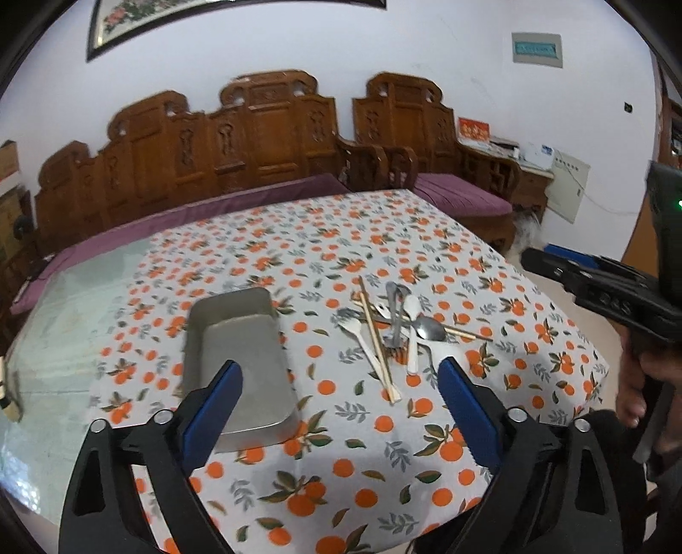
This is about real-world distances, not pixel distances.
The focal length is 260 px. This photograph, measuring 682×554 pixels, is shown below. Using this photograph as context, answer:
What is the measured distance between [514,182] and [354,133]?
0.93m

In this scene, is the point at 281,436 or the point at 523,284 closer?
the point at 281,436

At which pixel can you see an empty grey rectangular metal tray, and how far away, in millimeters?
(259,362), 324 millimeters

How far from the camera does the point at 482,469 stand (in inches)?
8.01

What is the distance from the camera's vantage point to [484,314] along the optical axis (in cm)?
38.7

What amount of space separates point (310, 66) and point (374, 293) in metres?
1.38

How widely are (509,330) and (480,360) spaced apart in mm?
92

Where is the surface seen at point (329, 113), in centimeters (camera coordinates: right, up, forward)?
(-6.0, 96.0, 118.9)

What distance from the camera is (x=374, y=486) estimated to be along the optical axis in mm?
205

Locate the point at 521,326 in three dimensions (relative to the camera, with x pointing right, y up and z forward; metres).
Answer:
(0.305, -0.061, 0.361)

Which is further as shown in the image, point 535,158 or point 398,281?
point 535,158

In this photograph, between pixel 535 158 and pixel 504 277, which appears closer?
pixel 504 277

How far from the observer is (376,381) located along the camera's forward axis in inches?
11.98

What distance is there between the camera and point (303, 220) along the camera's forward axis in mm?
652

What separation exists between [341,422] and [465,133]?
6.127ft

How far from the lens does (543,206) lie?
1347 millimetres

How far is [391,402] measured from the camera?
278 millimetres

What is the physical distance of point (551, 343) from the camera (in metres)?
0.33
